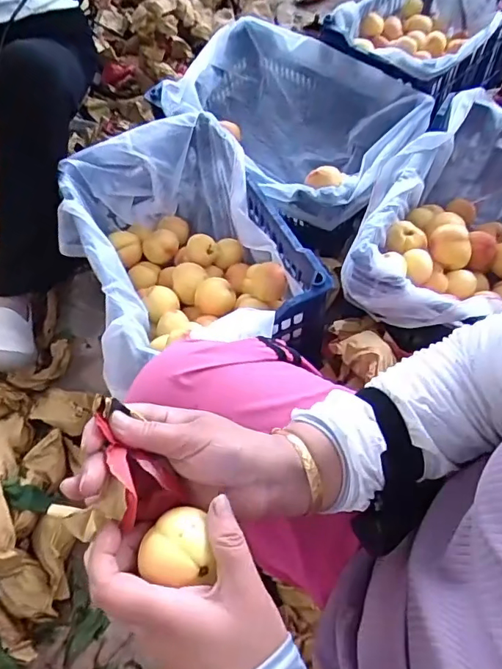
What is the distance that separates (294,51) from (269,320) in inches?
28.20

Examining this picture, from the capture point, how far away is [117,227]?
101.3cm

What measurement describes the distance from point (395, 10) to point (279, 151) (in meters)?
0.476

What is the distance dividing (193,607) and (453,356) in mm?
266

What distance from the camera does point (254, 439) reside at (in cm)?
35.0

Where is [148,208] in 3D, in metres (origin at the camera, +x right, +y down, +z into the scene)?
(-0.203, -0.250, 0.991)

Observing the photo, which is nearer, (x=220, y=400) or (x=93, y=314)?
(x=220, y=400)

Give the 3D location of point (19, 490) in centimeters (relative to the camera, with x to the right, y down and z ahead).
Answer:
(-34.0, 22.9, 75.0)

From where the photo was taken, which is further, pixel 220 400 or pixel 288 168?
pixel 288 168

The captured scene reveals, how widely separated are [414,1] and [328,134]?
1.279 feet

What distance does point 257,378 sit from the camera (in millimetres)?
479

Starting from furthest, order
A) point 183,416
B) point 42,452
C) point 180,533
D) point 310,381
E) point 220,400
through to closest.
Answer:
1. point 42,452
2. point 310,381
3. point 220,400
4. point 183,416
5. point 180,533

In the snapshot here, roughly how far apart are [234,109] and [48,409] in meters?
0.796

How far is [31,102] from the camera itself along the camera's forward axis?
0.932 m

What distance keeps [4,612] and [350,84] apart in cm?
111.2

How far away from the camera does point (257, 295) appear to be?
866mm

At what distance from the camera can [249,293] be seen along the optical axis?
2.902 ft

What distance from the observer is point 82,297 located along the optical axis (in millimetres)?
1063

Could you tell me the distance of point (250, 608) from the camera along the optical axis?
288 mm

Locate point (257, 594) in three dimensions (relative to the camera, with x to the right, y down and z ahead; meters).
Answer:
(0.004, 0.150, 0.294)

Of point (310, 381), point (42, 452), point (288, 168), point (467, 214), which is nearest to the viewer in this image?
point (310, 381)

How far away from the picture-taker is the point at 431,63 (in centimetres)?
96.8

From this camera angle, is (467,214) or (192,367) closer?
(192,367)
